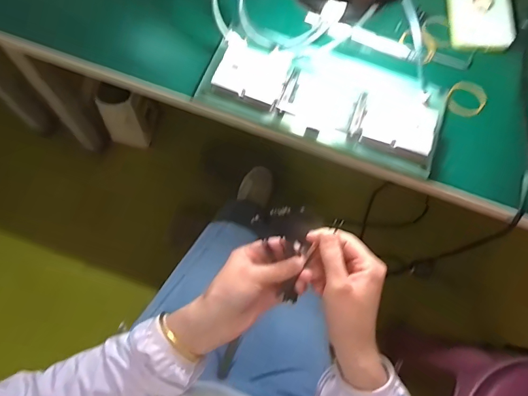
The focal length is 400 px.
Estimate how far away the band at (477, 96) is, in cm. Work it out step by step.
Edges: (446, 99), (487, 99)
Physical size: about 5.0 cm
Size in pixels = 487 - 446 = 41 px
Depth = focal length * physical size / size in pixels = 400 * 5.0 / 41 = 48.8 cm
